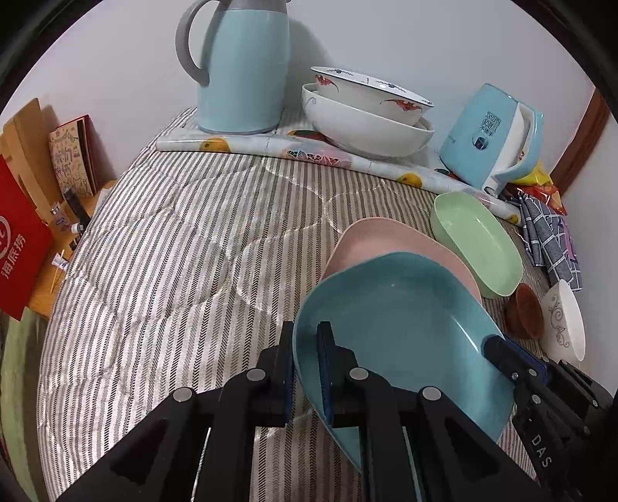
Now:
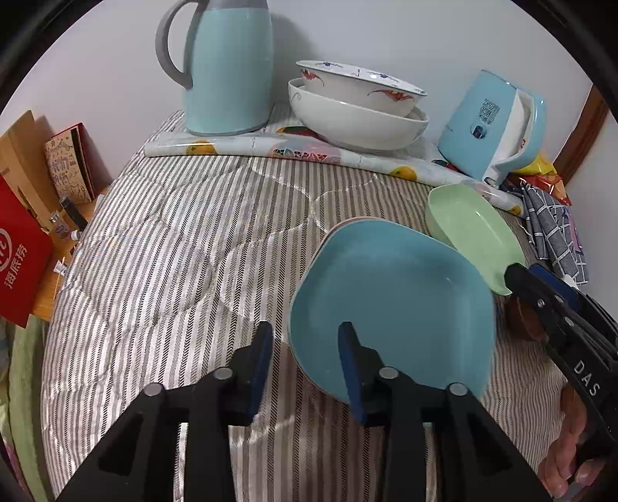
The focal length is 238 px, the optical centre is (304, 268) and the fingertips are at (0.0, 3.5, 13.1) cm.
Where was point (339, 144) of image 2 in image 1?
[349, 149]
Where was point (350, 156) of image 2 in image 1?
[361, 162]
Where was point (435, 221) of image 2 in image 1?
[440, 225]
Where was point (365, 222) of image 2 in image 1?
[378, 222]
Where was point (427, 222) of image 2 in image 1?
[432, 227]
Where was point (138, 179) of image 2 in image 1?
[149, 172]
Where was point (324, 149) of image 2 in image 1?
[335, 153]
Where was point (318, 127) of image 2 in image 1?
[330, 131]
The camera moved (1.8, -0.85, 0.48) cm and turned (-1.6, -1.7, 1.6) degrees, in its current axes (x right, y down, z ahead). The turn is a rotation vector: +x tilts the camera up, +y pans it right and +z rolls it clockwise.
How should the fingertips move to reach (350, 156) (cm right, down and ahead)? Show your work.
Match in image 1: (361, 162)
Lens distortion: small
With the camera's turn undone = (361, 162) rotated by (1.6, 1.7, -1.6) degrees = (366, 151)
Disparity in x = 366 - 350 = 16 px
Pixels from centre = 366 - 304 = 62 px
Depth = (focal length * move right - pixels from centre * move ahead) / disparity = (238 * 1.8 - 62 * 0.48) / 16 = (428.4 - 29.76) / 16 = 398.64 / 16 = 24.9 cm
Right of the camera: about 5.3 cm
Down from the camera: about -12.8 cm
From the fingertips = (right, down, depth) - fingertips = (5.3, -12.8, 24.9) - (0.0, 3.5, 13.1) = (5.3, -16.3, 11.8) cm
Is that point where the fingertips would close? no
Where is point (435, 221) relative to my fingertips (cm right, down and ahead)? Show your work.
Match in image 1: (440, 225)
Lens distortion: too large to triangulate
Estimated depth: about 20.5 cm
Right of the camera: about 12.8 cm
Down from the camera: about -4.6 cm
From the fingertips = (right, down, depth) - fingertips = (12.8, -4.6, 20.5) - (0.0, 3.5, 13.1) = (12.8, -8.1, 7.4) cm
Is that point where the fingertips would close? no
